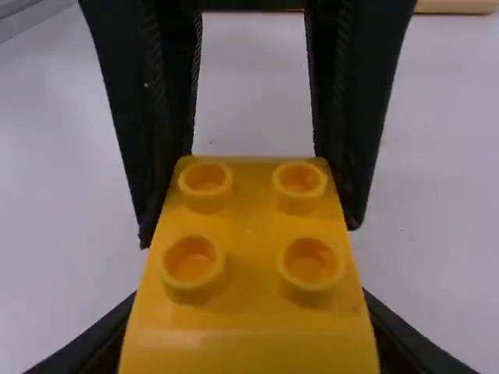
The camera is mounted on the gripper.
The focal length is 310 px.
Query: Based on the hand-eye camera, up or down to aim at the yellow plastic block located at (250,288)?
1. up
2. down
Result: 1.
